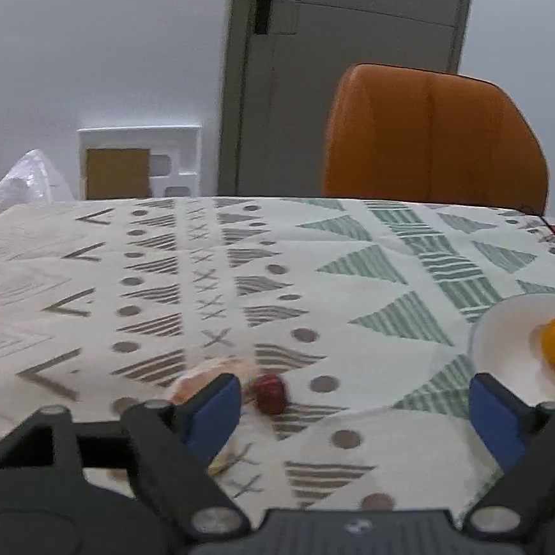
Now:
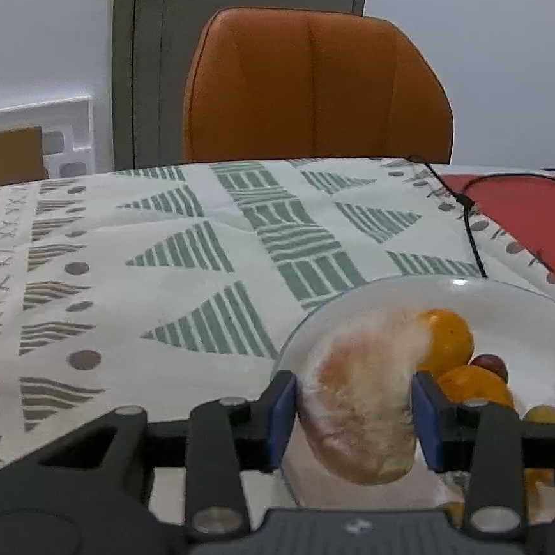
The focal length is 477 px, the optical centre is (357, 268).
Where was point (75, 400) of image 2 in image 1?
[303, 362]
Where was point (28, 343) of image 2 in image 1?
[253, 319]
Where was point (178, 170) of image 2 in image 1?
[336, 202]
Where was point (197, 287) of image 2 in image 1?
[381, 292]
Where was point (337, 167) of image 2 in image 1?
[464, 212]
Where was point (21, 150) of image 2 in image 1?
[128, 168]
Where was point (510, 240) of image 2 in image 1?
out of view
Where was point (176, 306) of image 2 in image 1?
[368, 304]
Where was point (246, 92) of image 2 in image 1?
[376, 140]
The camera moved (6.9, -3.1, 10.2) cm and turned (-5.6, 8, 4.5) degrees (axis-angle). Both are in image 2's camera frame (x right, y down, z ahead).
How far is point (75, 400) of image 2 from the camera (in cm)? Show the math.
Same point in image 1: (303, 362)
Lens distortion: too large to triangulate
Depth by eye: about 20.5 cm
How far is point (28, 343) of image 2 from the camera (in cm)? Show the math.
Same point in image 1: (253, 319)
Lens distortion: too large to triangulate
Depth by eye: about 22.3 cm
